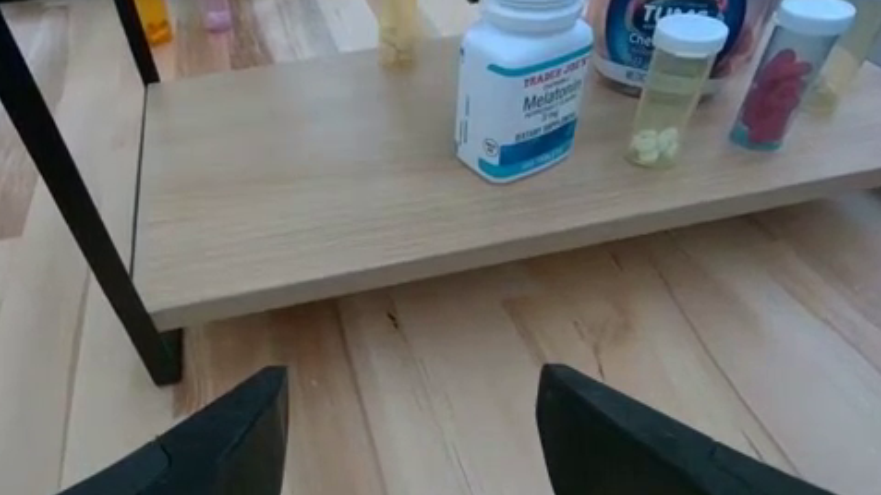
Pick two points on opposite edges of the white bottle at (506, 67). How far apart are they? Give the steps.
True span ≈ 5.3 cm
Endpoints: (461, 65), (586, 73)
Apparent span = √((586 − 461)² + (73 − 65)²) = 125 px
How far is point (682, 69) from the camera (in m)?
0.24
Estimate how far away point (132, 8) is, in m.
0.34
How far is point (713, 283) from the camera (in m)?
0.29
